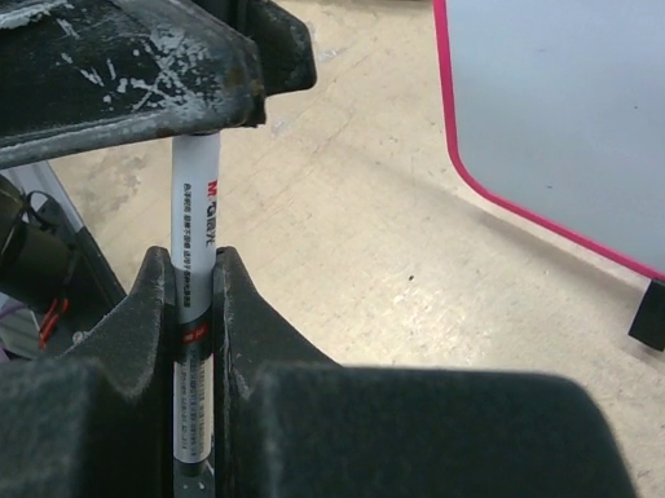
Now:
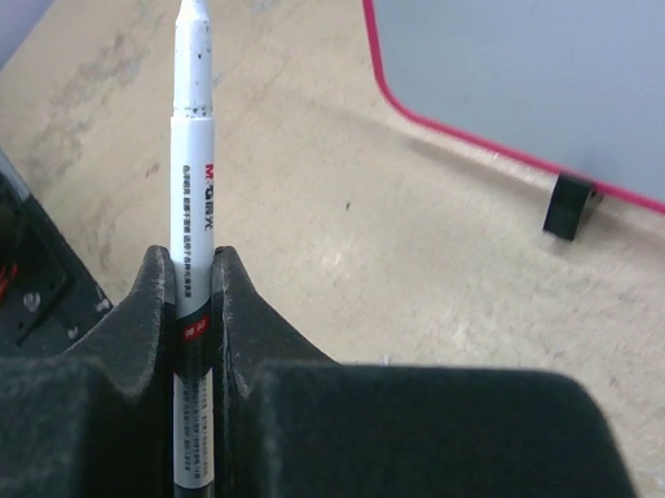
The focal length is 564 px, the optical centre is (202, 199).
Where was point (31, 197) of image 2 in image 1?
[85, 229]
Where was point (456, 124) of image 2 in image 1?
[534, 208]
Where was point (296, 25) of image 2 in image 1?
[363, 78]
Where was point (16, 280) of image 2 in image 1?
[66, 314]
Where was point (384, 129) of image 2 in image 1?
[454, 200]
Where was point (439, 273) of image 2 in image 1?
[508, 363]
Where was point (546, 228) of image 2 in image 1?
[633, 333]
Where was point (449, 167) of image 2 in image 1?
[523, 249]
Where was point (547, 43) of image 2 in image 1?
[648, 146]
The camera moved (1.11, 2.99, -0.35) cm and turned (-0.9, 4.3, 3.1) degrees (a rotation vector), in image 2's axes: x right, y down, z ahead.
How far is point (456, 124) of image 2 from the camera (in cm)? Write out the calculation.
Same point in image 1: (534, 208)
Lens distortion: small
Without the rotation = (534, 208) rotated by (0.9, -4.3, -3.1) degrees = (479, 183)
Parallax in y = 183 − 124 = 59 px
Pixels from centre = 183 − 199 = -16 px
Depth = (focal length × move down − pixels from centre × move ahead) / parallax = (564 × 2.99 − (-16) × (-0.35)) / 59 = (1686.36 − 5.6) / 59 = 1680.76 / 59 = 28.5 cm
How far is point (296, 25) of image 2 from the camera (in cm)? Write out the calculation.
Same point in image 1: (363, 78)
Lens distortion: small
Without the rotation = (363, 78) rotated by (0.9, -4.3, -3.1) degrees = (312, 64)
Parallax in y = 64 − 25 = 39 px
Pixels from centre = 64 − 199 = -135 px
Depth = (focal length × move down − pixels from centre × move ahead) / parallax = (564 × 2.99 − (-135) × (-0.35)) / 39 = (1686.36 − 47.25) / 39 = 1639.11 / 39 = 42.0 cm
